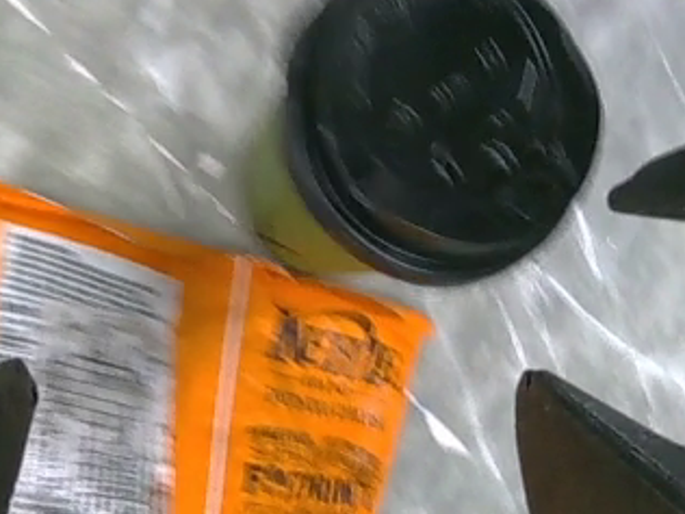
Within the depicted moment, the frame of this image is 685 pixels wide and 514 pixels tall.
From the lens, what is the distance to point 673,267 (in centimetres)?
38.7

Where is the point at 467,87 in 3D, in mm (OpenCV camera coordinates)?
(32, -43, 221)

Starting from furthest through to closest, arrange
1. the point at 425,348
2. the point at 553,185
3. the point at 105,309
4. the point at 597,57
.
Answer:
the point at 597,57, the point at 425,348, the point at 105,309, the point at 553,185

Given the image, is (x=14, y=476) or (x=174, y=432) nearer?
(x=14, y=476)

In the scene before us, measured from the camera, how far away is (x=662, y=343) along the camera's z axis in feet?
1.253

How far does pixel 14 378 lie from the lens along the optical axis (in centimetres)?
14.4

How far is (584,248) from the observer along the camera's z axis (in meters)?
0.371

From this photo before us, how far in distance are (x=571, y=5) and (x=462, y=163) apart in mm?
194

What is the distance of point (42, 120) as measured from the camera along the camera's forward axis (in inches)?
11.55

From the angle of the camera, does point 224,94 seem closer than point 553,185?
No

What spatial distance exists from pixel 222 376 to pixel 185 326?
2.1 centimetres

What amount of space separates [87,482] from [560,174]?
16.4cm

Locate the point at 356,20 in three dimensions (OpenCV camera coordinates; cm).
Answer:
(0.3, -5.9, 21.4)

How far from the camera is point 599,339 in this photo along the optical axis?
0.370m

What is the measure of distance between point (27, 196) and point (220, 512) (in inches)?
4.69

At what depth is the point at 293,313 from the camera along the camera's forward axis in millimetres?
302

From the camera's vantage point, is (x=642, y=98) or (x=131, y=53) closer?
(x=131, y=53)

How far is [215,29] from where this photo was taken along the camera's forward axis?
1.046 ft

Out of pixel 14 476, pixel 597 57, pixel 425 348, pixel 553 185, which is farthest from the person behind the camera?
pixel 597 57

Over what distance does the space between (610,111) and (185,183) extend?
0.193 m

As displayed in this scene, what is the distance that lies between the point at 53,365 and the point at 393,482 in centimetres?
14.3

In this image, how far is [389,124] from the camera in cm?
21.3

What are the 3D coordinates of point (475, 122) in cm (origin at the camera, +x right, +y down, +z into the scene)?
(3.4, -3.4, 22.1)
